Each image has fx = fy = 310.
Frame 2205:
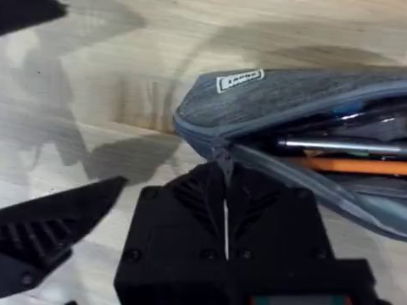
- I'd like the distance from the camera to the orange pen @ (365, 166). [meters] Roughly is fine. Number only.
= 0.24
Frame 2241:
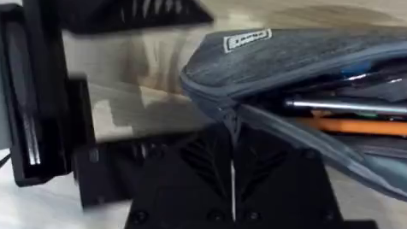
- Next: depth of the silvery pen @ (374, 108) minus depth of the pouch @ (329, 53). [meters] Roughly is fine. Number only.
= 0.05
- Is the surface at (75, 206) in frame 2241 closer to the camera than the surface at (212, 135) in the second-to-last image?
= No
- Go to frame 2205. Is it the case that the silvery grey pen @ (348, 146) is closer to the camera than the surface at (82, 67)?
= Yes
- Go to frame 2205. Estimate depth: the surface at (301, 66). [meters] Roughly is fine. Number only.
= 0.27
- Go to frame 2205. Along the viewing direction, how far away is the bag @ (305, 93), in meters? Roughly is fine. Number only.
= 0.18
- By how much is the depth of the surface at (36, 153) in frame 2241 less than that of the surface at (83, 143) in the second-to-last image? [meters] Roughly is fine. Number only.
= 0.14
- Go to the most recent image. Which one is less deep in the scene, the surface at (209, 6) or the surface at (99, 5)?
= surface at (99, 5)
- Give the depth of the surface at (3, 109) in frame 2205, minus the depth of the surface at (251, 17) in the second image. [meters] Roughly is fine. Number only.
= 0.05
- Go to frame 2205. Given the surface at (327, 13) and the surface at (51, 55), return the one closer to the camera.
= surface at (327, 13)
